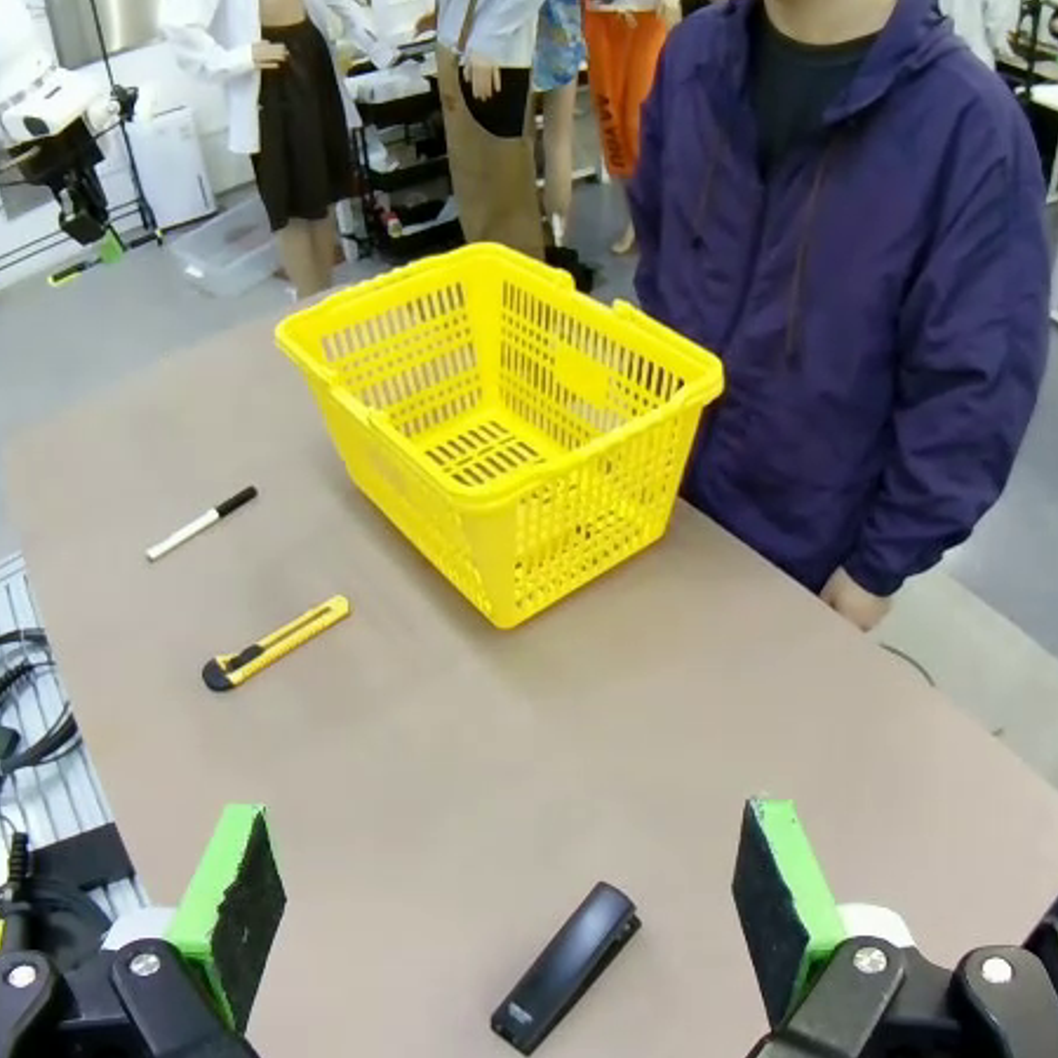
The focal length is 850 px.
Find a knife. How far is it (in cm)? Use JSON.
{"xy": [278, 647], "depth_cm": 72.3}
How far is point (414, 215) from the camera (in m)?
3.261
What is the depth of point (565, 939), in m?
0.486
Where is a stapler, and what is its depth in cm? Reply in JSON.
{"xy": [565, 965], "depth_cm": 47.5}
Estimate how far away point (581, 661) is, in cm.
69.6
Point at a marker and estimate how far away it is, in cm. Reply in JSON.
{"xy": [203, 523], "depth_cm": 85.8}
